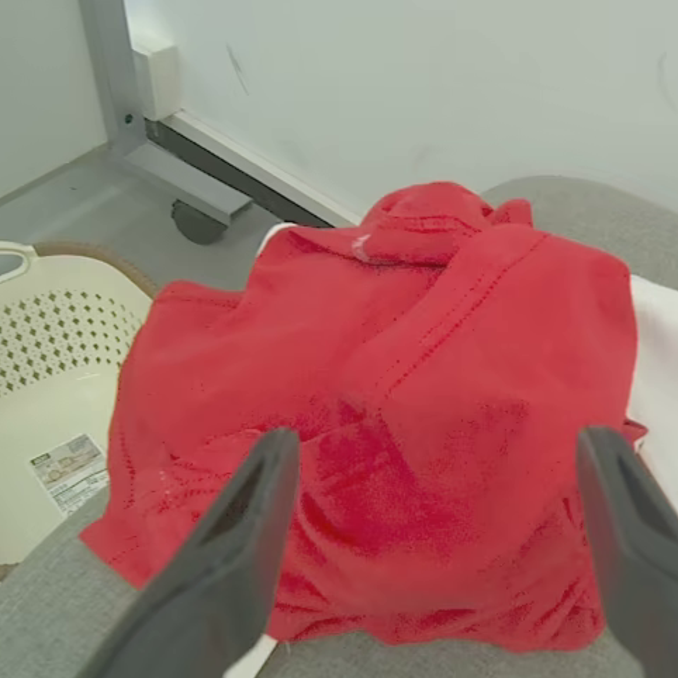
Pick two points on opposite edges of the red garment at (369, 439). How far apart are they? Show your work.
Actual size ≈ 16.3 cm
Edge pixels: (330, 634), (422, 185)
Size in the image = √((422 − 330)² + (634 − 185)²) = 458 px
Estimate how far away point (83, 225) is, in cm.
81.1
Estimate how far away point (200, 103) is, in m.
0.797
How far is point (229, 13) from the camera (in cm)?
69.7
